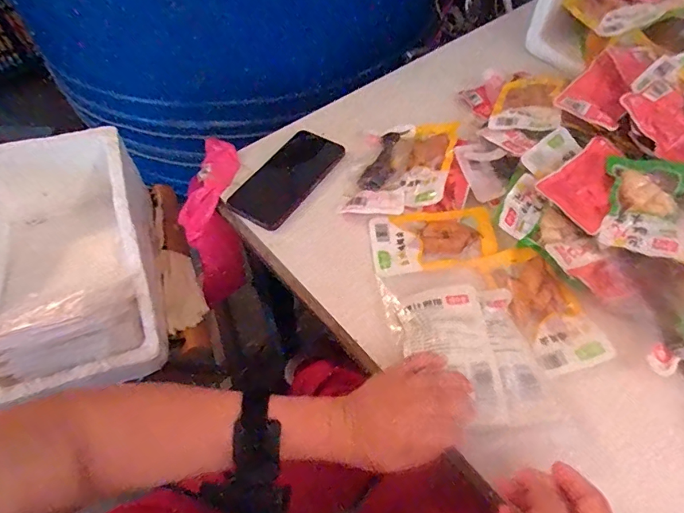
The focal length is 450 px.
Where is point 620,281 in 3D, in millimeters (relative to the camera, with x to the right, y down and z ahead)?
(282, 25, 456)

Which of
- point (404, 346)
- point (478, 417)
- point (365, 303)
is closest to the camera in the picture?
point (478, 417)

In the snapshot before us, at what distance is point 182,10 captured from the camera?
726 millimetres

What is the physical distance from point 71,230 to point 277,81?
0.472 meters

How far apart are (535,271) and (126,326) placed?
494 mm

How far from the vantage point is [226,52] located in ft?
2.818

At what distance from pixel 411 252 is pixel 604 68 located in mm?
353

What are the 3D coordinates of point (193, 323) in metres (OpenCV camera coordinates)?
(-0.208, 0.095, 0.625)

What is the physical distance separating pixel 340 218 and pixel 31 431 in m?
0.354

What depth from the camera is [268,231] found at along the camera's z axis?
527mm

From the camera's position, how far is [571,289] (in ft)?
1.519

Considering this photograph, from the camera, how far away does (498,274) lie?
478 mm

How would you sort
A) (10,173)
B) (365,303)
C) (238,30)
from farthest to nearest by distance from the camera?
(238,30) > (10,173) > (365,303)

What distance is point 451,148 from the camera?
1.849 ft

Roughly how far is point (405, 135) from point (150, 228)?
1.337 feet

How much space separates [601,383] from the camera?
413mm

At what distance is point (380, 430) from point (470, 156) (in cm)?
35.5

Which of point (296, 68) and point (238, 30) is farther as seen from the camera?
point (296, 68)

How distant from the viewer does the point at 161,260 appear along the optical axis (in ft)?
2.215

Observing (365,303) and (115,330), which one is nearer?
(365,303)

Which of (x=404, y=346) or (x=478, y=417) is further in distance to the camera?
(x=404, y=346)

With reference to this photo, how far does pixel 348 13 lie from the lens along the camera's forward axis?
2.898ft

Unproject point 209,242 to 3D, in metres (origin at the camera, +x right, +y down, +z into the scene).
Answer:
(-0.176, -0.019, 0.593)
